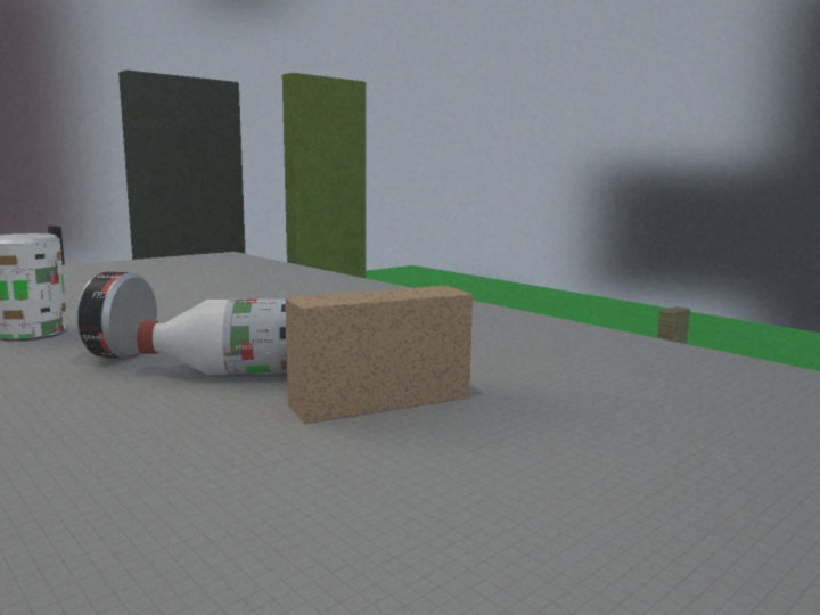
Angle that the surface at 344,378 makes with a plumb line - 0 degrees
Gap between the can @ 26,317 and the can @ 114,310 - 10 cm
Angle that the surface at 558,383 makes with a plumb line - 90 degrees
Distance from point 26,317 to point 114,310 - 16 cm
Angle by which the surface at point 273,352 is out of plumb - 10 degrees
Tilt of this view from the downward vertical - 78 degrees
